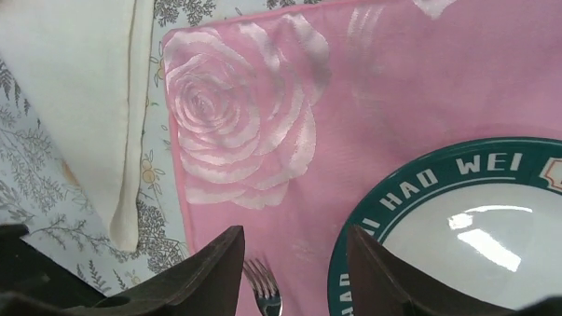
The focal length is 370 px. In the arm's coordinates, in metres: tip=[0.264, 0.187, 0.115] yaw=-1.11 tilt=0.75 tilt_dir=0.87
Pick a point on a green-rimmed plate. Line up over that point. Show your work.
Green-rimmed plate: at (437, 173)
Going straight down, the gripper lands at: (348, 189)
Error right in the image: about 0.053 m
Error up in the image: about 0.015 m
Image right, in the arm's axes = (cos(yaw), sin(yaw)) = (cos(-1.11), sin(-1.11)) = (0.445, -0.896)
Image up, in the arm's axes = (-sin(yaw), cos(yaw)) = (0.896, 0.445)
Move = error right * image right + error up * image up = 0.053 * (0.445, -0.896) + 0.015 * (0.896, 0.445) = (0.037, -0.041) m
Goal = tip + move = (0.264, 0.187) + (0.037, -0.041) = (0.301, 0.146) m
Length of the move = sqrt(0.037^2 + (-0.041)^2) = 0.055 m
Lined up to begin with (within 0.02 m)? 0.055 >= 0.02, so no
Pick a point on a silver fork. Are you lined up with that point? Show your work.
Silver fork: at (270, 305)
Going straight down, the gripper lands at: (348, 189)
Error right in the image: about -0.060 m
Error up in the image: about -0.096 m
Image right, in the arm's axes = (cos(yaw), sin(yaw)) = (cos(-1.11), sin(-1.11)) = (0.445, -0.896)
Image up, in the arm's axes = (-sin(yaw), cos(yaw)) = (0.896, 0.445)
Move = error right * image right + error up * image up = -0.060 * (0.445, -0.896) + (-0.096) * (0.896, 0.445) = (-0.113, 0.011) m
Goal = tip + move = (0.264, 0.187) + (-0.113, 0.011) = (0.151, 0.198) m
Length of the move = sqrt((-0.113)^2 + 0.011^2) = 0.114 m
Lined up (within 0.02 m)? 0.114 >= 0.02, so no
